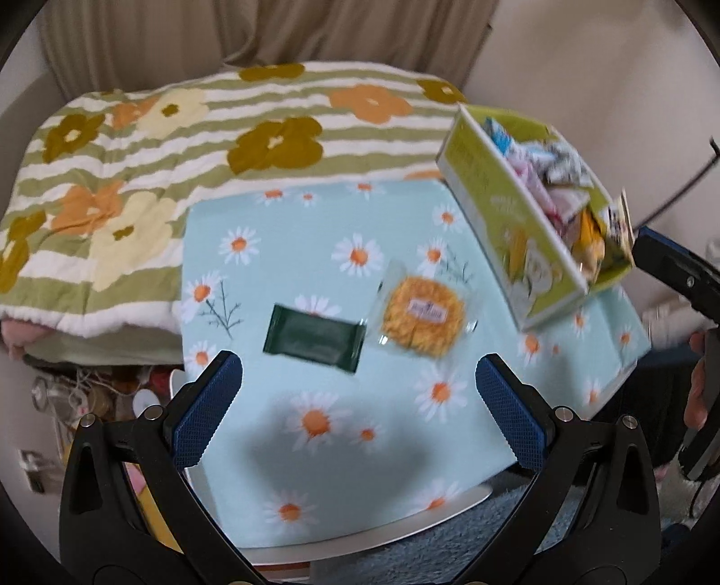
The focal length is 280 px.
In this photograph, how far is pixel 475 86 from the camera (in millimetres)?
1133

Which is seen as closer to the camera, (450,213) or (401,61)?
(450,213)

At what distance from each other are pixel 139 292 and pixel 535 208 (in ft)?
2.030

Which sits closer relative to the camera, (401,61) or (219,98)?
(219,98)

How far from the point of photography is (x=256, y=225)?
328 millimetres

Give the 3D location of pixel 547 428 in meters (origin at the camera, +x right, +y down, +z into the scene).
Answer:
(0.054, 0.044, 0.057)

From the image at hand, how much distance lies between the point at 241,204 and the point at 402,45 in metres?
1.374

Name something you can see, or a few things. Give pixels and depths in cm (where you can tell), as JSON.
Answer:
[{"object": "blue-grey rug", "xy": [428, 554]}, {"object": "daisy-print tablecloth", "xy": [315, 225], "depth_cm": 34.2}, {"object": "dark green snack packet", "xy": [315, 338], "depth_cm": 27.2}, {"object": "lime-green cardboard box", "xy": [495, 212], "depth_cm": 32.4}]

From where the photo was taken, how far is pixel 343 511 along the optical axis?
0.637 feet

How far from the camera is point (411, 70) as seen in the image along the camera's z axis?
1.190 m

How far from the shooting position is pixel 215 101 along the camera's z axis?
736 millimetres

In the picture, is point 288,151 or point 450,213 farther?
point 288,151

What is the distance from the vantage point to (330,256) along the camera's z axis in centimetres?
32.5

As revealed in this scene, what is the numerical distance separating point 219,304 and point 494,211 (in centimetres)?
35.2

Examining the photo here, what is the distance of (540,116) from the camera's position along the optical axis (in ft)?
2.755

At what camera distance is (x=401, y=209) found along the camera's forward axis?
0.382m

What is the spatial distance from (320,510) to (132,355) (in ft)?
2.115

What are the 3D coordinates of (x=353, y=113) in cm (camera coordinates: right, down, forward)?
(-2.6, -52.7, 79.8)
